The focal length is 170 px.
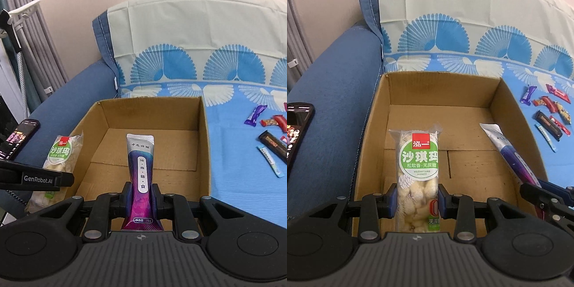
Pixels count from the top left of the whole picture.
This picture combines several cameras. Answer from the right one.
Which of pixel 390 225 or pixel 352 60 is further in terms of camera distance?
pixel 352 60

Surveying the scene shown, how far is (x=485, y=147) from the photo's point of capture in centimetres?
35.9

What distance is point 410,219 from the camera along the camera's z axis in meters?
0.129

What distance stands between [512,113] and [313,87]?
0.420m

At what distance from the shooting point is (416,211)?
13.0 centimetres

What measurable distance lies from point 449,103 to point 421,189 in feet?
1.044

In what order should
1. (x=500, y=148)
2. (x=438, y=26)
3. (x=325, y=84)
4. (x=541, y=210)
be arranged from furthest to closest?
(x=438, y=26)
(x=325, y=84)
(x=500, y=148)
(x=541, y=210)

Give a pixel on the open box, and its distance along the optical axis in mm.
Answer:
(439, 91), 381 mm

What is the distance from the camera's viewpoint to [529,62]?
0.582 m

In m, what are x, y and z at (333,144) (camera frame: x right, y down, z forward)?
(-0.156, 0.001, 0.233)

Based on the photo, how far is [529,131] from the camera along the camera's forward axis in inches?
10.40

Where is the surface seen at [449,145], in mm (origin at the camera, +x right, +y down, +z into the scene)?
(41, 3, 360)

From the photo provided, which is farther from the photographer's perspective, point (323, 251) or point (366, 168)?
point (366, 168)

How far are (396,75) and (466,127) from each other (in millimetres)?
201

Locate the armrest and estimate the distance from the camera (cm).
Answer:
(333,99), 26.4 cm

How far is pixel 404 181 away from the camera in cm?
13.6

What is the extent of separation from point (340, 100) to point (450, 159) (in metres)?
0.253

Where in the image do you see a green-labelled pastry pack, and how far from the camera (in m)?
(418, 168), 0.141 m

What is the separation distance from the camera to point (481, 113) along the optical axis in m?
0.415

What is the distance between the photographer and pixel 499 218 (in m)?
0.072
